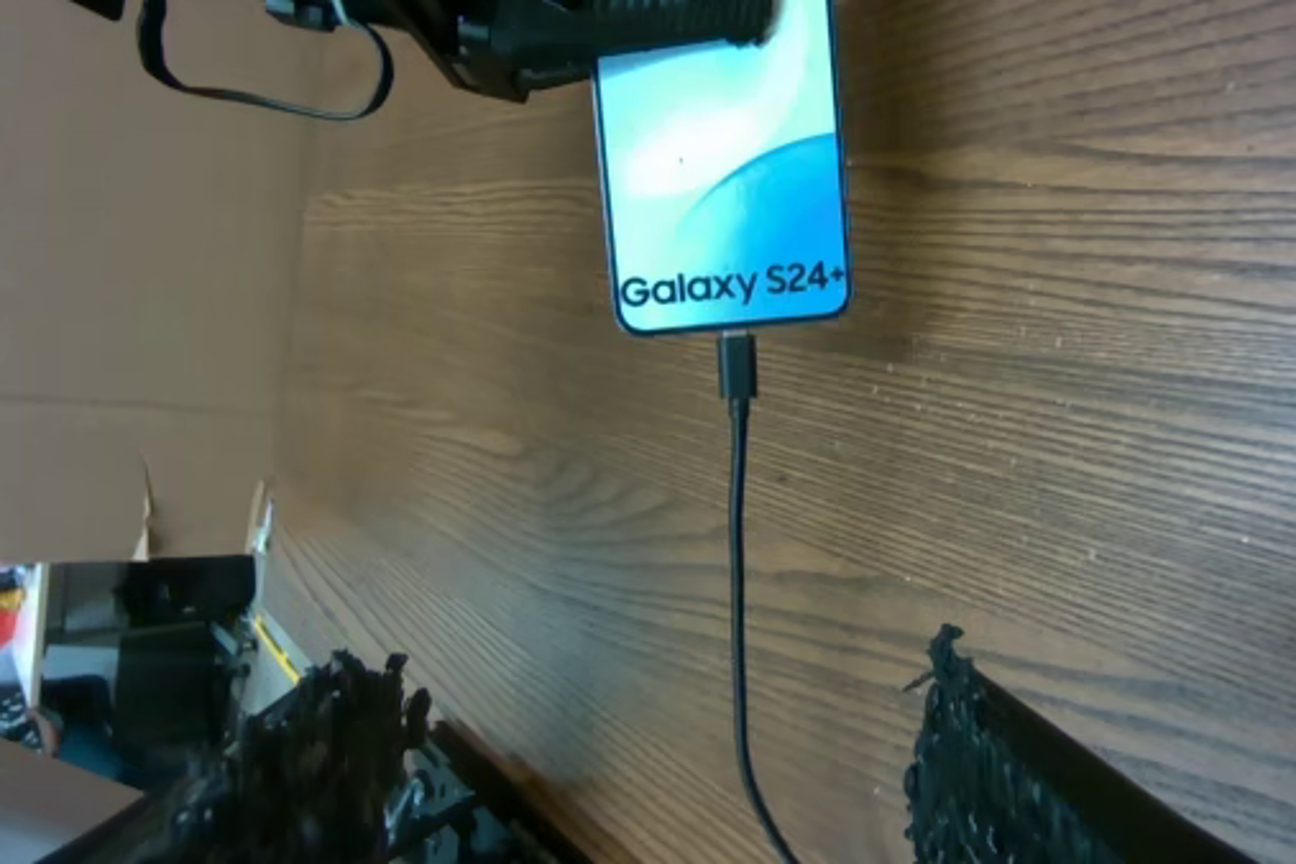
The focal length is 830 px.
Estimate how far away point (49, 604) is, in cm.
275.1
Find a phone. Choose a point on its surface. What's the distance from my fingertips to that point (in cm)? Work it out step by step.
Where the fingertips would meet: pixel (665, 705), depth ≈ 9.5 cm
Phone: pixel (717, 113), depth ≈ 25.3 cm
Ahead = object depth - fingertip depth = 25.3 - 9.5 = 15.8 cm
Right of the fingertips ≈ 1.5 cm
Down from the fingertips ≈ -12.2 cm
Distance = √(ahead² + right² + down²) = √(15.8² + 1.5² + (-12.2)²) = 20.0 cm
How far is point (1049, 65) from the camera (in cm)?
28.4
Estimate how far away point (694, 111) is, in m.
0.25
